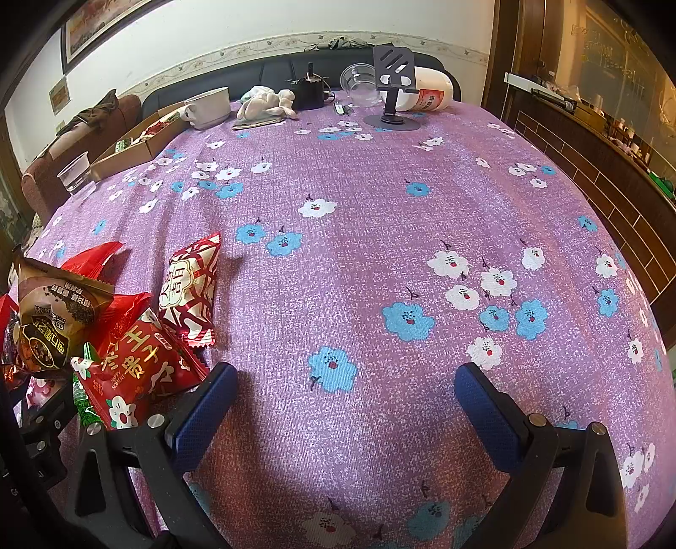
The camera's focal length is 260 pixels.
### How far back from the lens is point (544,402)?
9.5 centimetres.

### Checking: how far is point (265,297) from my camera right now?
13.7 centimetres.

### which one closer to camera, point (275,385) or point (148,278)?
Point (275,385).

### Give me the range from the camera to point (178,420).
6.1 centimetres.

